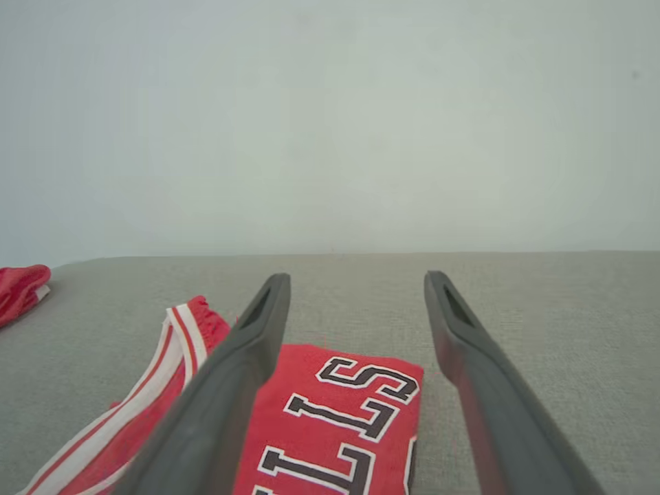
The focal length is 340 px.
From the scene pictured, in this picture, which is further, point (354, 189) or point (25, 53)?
point (25, 53)

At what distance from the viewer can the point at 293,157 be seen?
61.4 centimetres

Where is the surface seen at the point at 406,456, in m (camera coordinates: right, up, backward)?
(0.043, -0.120, -0.179)

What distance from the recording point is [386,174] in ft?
1.891

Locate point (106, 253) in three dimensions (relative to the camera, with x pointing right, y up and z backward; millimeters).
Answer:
(-520, -15, -841)

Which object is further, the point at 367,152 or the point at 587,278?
the point at 367,152

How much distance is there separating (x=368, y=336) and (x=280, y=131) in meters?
0.431

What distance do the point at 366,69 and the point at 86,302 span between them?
0.506 meters

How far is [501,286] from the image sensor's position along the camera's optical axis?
33.7 cm

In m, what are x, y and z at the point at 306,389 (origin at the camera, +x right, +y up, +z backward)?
(-0.015, -0.091, -0.212)

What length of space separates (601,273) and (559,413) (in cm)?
22.1

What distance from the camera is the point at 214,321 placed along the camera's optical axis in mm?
281

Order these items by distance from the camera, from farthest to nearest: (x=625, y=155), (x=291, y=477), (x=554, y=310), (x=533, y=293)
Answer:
(x=625, y=155) > (x=533, y=293) > (x=554, y=310) > (x=291, y=477)

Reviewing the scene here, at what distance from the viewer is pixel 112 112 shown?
0.692 m

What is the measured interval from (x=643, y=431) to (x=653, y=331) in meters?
0.117

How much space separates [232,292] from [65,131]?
0.606 meters

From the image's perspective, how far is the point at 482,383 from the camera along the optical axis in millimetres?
66

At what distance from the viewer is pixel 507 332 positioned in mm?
272

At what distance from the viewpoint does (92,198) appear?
790 millimetres

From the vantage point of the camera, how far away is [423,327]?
0.971 ft

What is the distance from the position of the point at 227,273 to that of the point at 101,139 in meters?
0.477

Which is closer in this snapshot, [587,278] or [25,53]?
[587,278]

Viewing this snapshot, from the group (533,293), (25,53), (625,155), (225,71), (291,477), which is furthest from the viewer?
(25,53)
